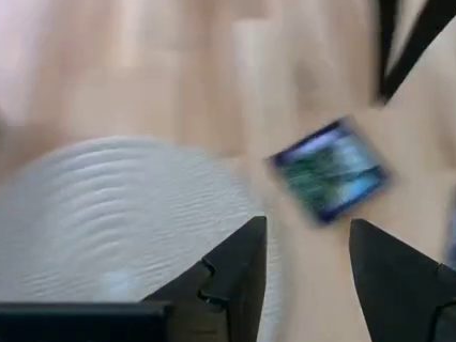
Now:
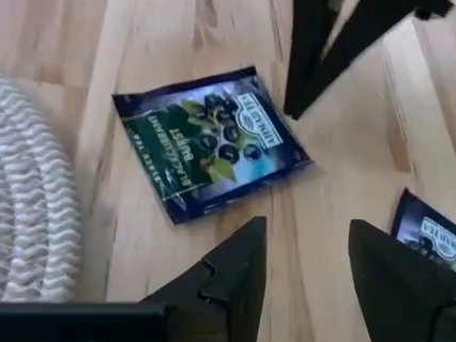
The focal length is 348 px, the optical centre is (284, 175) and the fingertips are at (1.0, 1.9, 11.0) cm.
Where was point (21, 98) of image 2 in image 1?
[222, 173]
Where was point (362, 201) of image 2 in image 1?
[434, 196]
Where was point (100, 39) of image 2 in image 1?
[245, 122]
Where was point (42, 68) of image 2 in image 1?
[222, 151]
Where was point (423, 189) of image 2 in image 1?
out of view
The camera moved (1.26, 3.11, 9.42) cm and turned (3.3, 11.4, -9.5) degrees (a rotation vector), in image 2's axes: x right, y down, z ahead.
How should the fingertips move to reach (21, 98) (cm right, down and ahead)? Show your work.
Match in image 1: (222, 173)
Lens distortion: small
Corrected for the turn = (222, 173) rotated by (-3.3, -11.4, 9.5) degrees = (147, 177)
Parallax in x = 147 - 21 = 126 px
Pixels from centre = 147 - 284 = -137 px
Depth = (focal length * move right - pixels from centre * move ahead) / parallax = (348 * 1.26 - (-137) * 9.42) / 126 = (438.48 - (-1290.54)) / 126 = 1729.02 / 126 = 13.7 cm
Right of the camera: about -10.5 cm
Down from the camera: about -3.1 cm
From the fingertips = (right, down, depth) - fingertips = (-10.5, -3.1, 13.7) - (1.0, 1.9, 11.0) = (-11.5, -5.0, 2.7) cm
Between the fingers? no
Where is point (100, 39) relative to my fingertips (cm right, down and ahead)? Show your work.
Match in image 1: (245, 122)
Lens distortion: small
Corrected for the turn = (245, 122) rotated by (-3.3, -11.4, 9.5) degrees = (181, 129)
Parallax in y = 129 - 39 = 90 px
Pixels from centre = 129 - 175 = -46 px
Depth = (focal length * move down - pixels from centre * move ahead) / parallax = (348 * 3.11 - (-46) * 9.42) / 90 = (1082.28 - (-433.32)) / 90 = 1515.6 / 90 = 16.8 cm
Right of the camera: about -9.0 cm
Down from the camera: about -6.7 cm
From the fingertips = (right, down, depth) - fingertips = (-9.0, -6.7, 16.8) - (1.0, 1.9, 11.0) = (-10.0, -8.6, 5.8) cm
Between the fingers? no
